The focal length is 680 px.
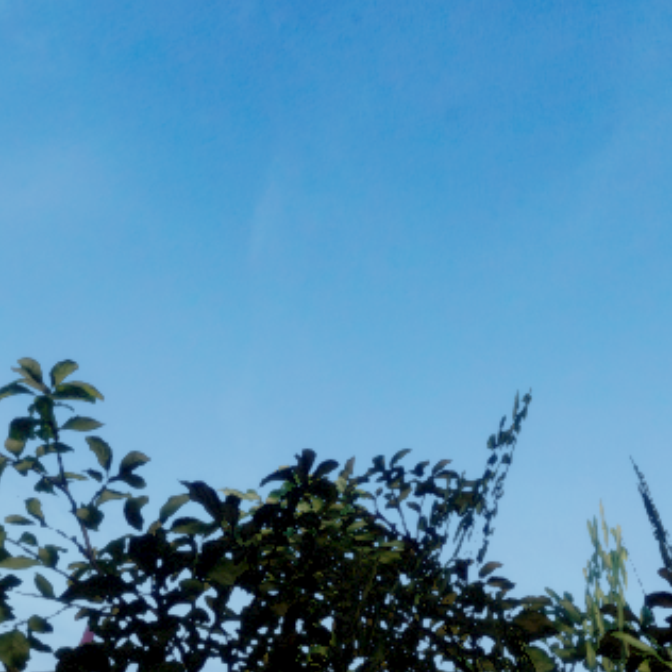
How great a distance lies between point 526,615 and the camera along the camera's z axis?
4689 mm

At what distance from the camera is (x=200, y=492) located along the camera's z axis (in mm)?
1964

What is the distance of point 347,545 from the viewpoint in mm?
3737

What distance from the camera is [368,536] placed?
3.69 metres

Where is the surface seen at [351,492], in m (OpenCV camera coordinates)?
(0.11, 1.25, 5.08)

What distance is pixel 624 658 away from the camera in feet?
10.4

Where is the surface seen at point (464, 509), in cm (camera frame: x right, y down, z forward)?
(67, 95, 351)

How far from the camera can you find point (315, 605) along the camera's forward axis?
4351mm

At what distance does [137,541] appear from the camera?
1856 millimetres

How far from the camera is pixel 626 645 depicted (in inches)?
123

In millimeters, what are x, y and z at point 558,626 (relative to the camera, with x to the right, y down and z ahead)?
(1712, 2295, 5063)

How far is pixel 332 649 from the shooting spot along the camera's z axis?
189 inches
